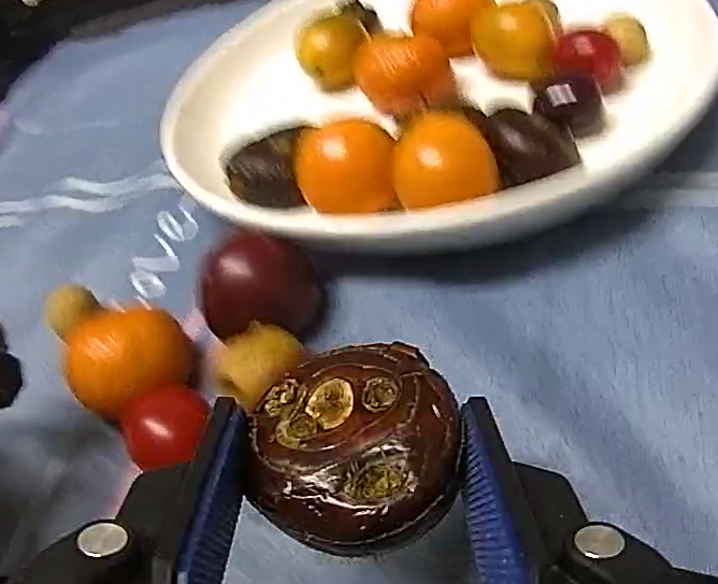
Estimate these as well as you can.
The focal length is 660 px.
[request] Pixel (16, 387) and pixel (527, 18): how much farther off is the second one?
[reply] Pixel (527, 18) is more remote from the camera than pixel (16, 387) by 9.0 centimetres.
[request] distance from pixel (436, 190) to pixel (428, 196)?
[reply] The straight-line distance between pixel (436, 190) and pixel (428, 196) is 0.3 centimetres.
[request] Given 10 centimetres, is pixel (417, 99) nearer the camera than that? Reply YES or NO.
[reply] NO
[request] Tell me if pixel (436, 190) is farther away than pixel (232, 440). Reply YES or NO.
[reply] YES
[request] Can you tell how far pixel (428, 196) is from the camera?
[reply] The camera is separated from pixel (428, 196) by 20.4 centimetres.
